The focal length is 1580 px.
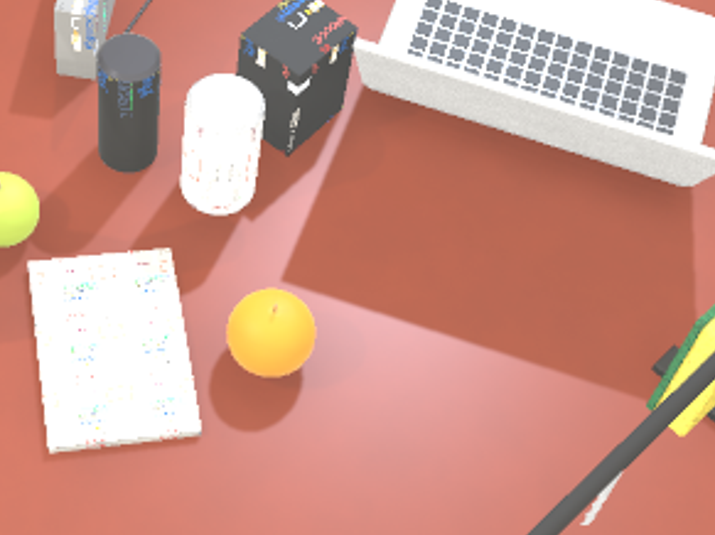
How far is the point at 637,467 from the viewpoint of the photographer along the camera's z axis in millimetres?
1308

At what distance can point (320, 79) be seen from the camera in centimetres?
138.7

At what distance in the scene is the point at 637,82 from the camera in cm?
152.7

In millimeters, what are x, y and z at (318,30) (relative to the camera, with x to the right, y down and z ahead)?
(-34, -207, 1375)

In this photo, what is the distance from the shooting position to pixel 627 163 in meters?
1.45

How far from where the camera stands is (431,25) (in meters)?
1.53

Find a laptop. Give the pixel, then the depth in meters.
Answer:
(554, 57), 1.531 meters

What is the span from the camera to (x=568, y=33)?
1.55m

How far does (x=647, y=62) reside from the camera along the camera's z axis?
5.062ft

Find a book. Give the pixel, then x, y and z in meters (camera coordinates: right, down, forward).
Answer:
(111,349), at (-0.202, 0.068, 1.293)

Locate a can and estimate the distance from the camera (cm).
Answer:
(128,101), 131.8 cm

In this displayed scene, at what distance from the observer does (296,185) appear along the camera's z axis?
55.98 inches

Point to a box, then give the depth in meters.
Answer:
[298, 67], 1.349 meters
